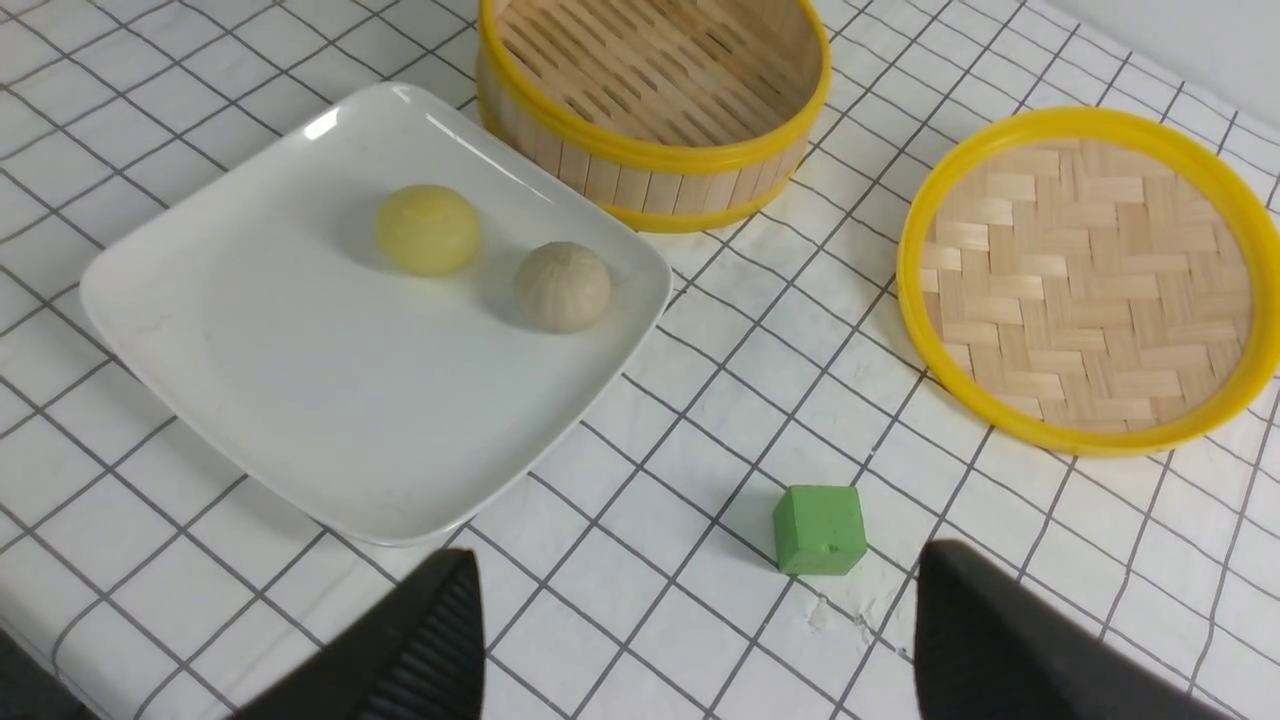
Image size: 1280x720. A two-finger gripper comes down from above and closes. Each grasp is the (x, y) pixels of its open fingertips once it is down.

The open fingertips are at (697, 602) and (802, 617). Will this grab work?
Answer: No

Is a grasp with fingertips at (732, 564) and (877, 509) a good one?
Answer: Yes

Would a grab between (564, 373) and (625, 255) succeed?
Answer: No

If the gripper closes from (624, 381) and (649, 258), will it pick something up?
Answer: No

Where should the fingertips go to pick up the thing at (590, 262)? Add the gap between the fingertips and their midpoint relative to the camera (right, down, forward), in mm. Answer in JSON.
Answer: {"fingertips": [[495, 289], [626, 306]], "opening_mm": 71, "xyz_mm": [-42, -38, 493]}

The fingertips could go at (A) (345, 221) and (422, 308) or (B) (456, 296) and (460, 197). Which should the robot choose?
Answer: B

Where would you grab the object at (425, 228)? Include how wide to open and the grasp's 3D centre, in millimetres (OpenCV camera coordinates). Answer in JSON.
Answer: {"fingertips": [[357, 246], [499, 240]], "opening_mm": 76, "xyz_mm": [-115, -69, 499]}

